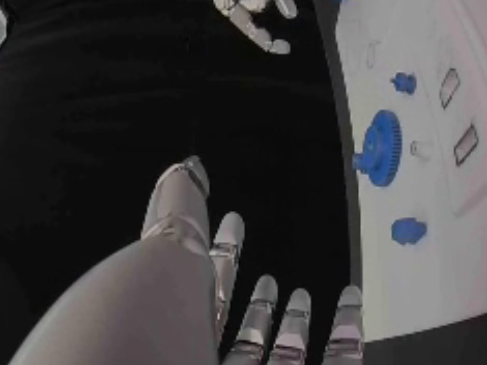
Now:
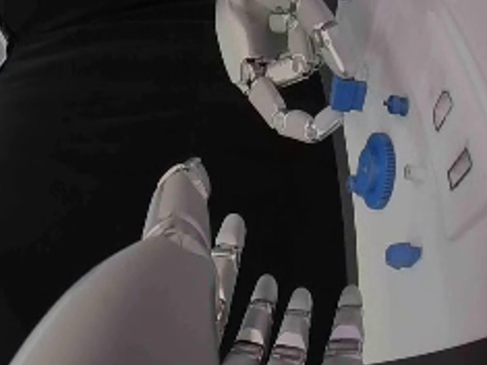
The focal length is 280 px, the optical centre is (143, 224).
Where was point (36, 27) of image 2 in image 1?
[36, 5]
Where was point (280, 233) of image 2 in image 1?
[282, 212]
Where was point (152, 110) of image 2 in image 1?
[154, 88]
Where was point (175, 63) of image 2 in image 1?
[177, 40]
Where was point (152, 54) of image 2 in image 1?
[154, 32]
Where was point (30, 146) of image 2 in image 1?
[30, 123]
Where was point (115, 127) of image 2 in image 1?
[116, 104]
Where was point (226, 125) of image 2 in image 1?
[229, 103]
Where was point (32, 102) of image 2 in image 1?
[32, 80]
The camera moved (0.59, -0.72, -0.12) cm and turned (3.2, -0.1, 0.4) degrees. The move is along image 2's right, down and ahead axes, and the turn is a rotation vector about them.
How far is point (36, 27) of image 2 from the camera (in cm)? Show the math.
In image 1: (36, 5)
Lens distortion: too large to triangulate
Depth by eye ≈ 132.0 cm
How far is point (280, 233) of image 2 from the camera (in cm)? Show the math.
In image 1: (282, 212)
Lens distortion: too large to triangulate
Depth by eye ≈ 62.1 cm
